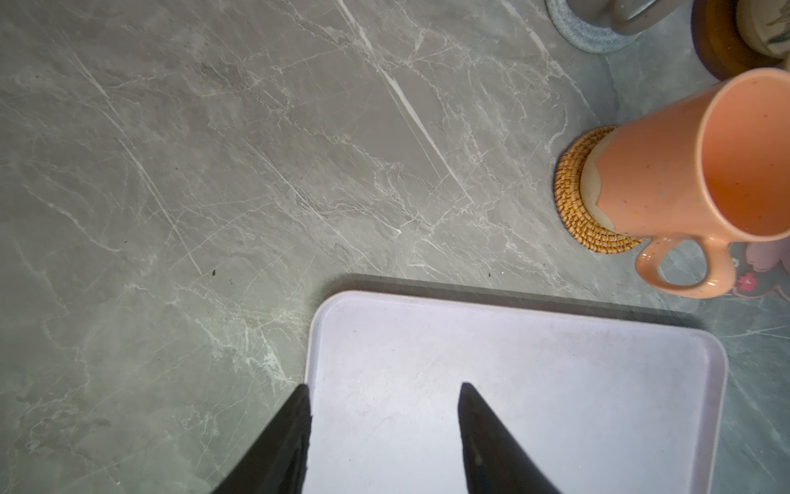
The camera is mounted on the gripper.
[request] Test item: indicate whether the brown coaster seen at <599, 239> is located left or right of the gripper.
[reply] right
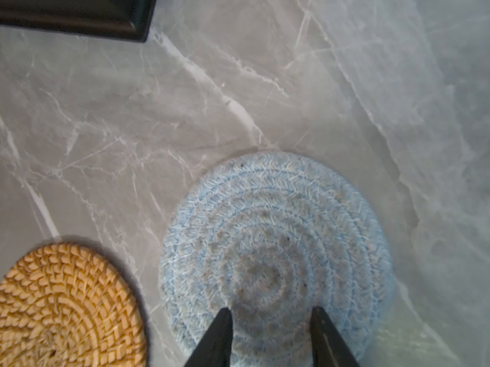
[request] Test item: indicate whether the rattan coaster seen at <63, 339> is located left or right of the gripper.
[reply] left
